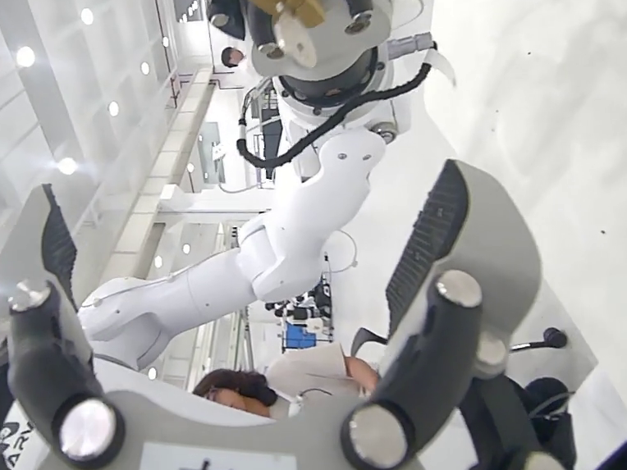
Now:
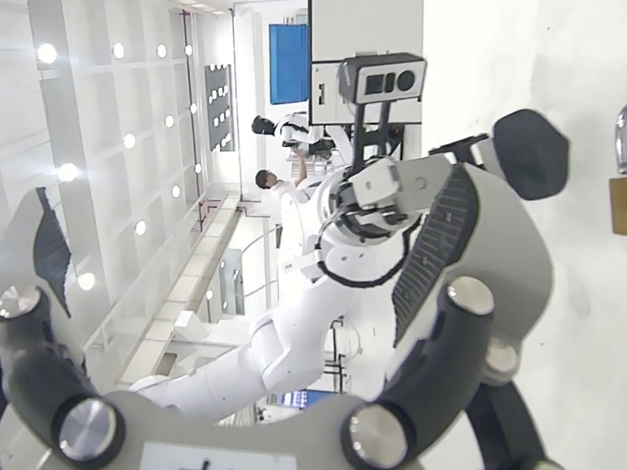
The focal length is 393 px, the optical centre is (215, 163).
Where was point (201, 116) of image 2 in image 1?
out of view
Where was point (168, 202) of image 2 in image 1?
[138, 80]
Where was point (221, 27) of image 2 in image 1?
out of view
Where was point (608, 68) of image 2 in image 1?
out of view
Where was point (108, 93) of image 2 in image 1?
out of view
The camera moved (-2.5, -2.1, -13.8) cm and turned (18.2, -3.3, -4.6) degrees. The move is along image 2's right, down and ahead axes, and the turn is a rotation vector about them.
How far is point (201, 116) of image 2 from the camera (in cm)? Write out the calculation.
Match in image 1: out of view, so can't triangulate
Depth by eye: about 756.9 cm
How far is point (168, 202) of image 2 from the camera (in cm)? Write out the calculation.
Match in image 1: (138, 80)
Lens distortion: small
With the camera's turn undone = (138, 80) rotated by (-18.2, 3.3, 4.6) degrees = (164, 201)
Shift in x = 164 - 168 = -4 px, too small to triangulate
Depth by eye: about 705.3 cm
